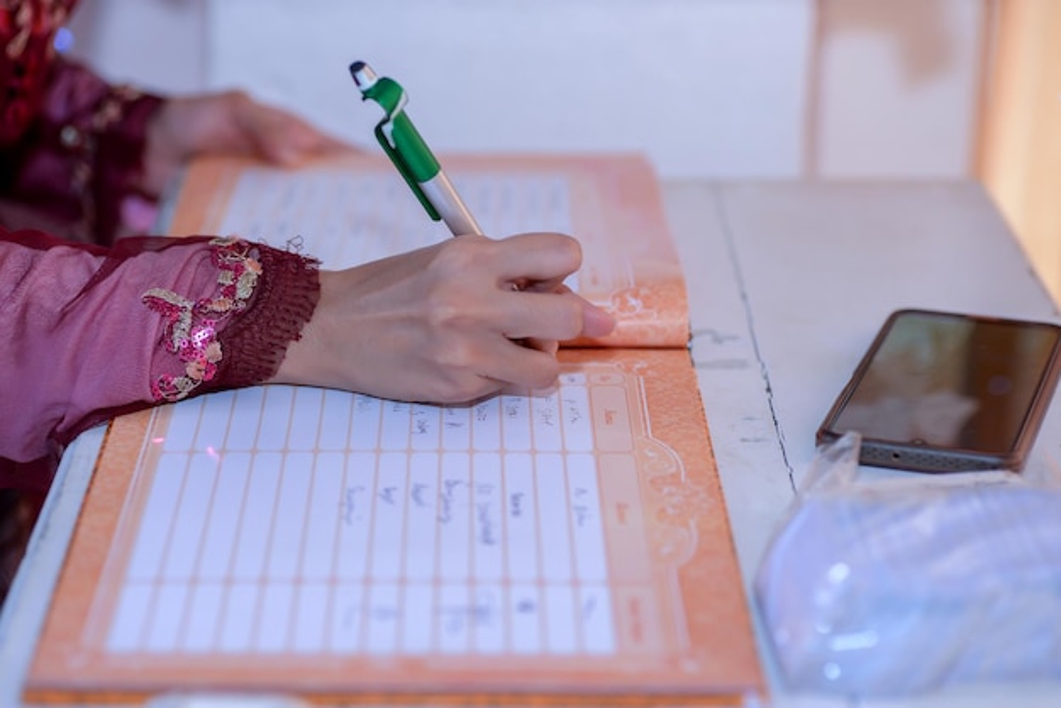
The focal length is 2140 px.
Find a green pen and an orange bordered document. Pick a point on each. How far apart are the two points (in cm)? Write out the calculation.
Green pen: pixel (412, 153), depth ≈ 95.2 cm
Orange bordered document: pixel (412, 544), depth ≈ 84.7 cm
Difference across the image ≈ 16.5 cm
Depth difference = 95.2 - 84.7 = 10.5 cm
Total distance = √(difference across the image² + depth difference²) = √(16.5² + 10.5²) = 19.6 cm
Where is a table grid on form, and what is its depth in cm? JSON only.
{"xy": [372, 525], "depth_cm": 85.7}
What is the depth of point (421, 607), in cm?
81.4
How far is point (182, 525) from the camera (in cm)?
85.9
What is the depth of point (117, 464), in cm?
89.6
